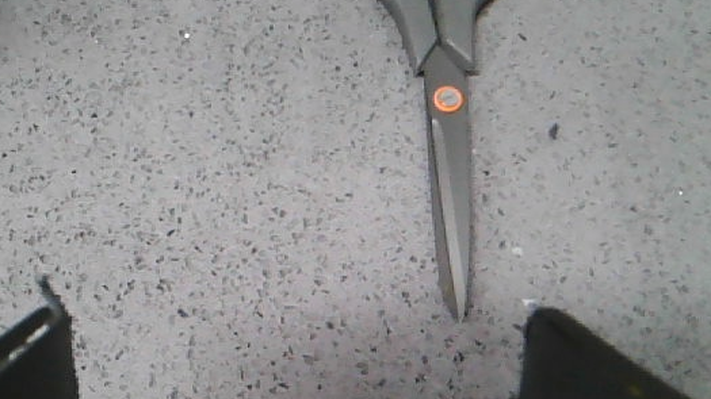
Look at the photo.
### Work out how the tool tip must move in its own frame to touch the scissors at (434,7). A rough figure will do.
Right 53 millimetres, up 39 millimetres, forward 175 millimetres

